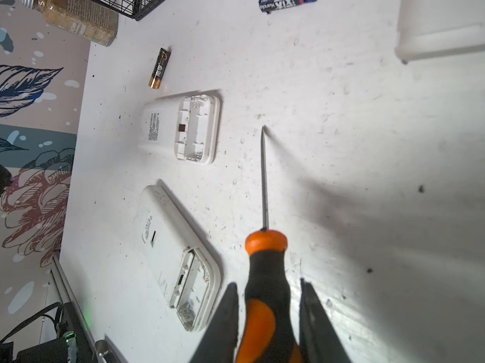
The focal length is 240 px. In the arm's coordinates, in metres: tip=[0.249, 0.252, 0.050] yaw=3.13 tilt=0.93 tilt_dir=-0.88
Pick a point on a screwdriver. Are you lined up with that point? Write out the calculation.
Screwdriver: pixel (265, 244)
Where the gripper would land if it went straight down: (318, 273)
Gap right in the image ≈ 0.000 m
Gap up in the image ≈ 0.018 m
Image right, in the arm's axes = (cos(yaw), sin(yaw)) = (cos(3.13), sin(3.13)) = (-1.000, 0.012)
Image up, in the arm's axes = (-sin(yaw), cos(yaw)) = (-0.012, -1.000)
Move = gap right × image right + gap up × image up = 0.000 × (-1.000, 0.012) + 0.018 × (-0.012, -1.000) = (0.000, -0.018) m
New position = tip + move = (0.249, 0.252) + (0.000, -0.018) = (0.249, 0.234) m
Distance to move = √(0.000² + (-0.018)²) = 0.018 m
Lined up (within 0.02 m)? 0.018 < 0.02, so yes
